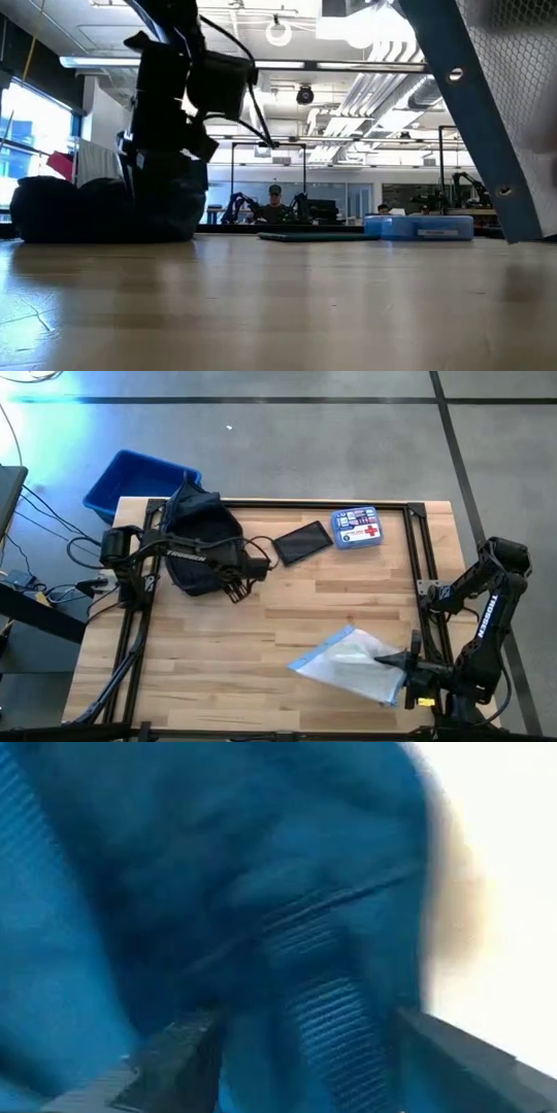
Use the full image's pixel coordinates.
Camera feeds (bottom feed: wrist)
The left/right displacement of the webbing strap at column 333, row 1023 relative to the tool tip is 0.6cm right.
